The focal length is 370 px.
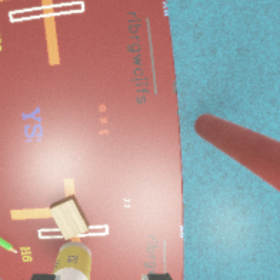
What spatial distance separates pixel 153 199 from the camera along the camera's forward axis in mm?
483

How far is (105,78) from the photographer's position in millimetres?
452

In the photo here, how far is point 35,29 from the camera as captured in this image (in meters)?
0.434

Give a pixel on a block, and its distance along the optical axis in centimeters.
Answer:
(69, 217), 45.4 centimeters

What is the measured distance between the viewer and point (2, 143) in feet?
1.488

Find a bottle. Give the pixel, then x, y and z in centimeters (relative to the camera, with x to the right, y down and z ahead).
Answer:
(73, 276), at (-7.2, 15.6, 39.6)

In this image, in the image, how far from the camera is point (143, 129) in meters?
0.467
